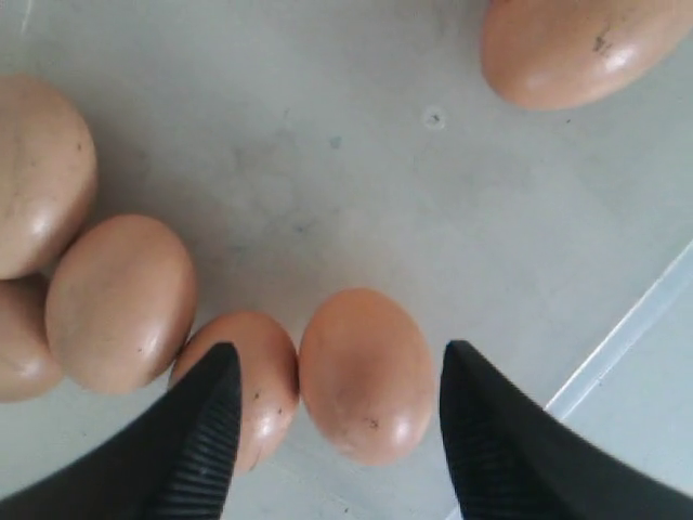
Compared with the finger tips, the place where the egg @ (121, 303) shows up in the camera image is higher.
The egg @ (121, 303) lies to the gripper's left.
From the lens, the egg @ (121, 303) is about 15 centimeters away.
